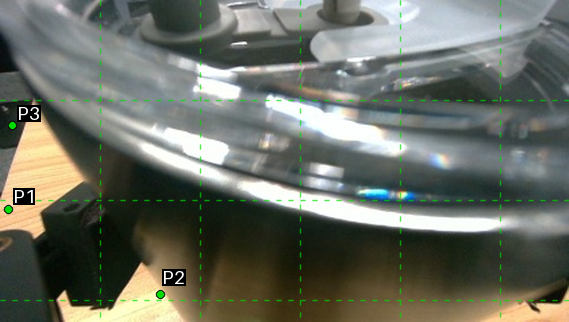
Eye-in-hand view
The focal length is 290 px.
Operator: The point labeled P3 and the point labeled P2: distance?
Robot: 1364 millimetres.
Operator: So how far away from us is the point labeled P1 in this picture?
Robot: 193 millimetres.
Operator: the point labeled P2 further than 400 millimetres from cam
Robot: No.
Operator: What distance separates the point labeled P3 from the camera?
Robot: 1102 millimetres.
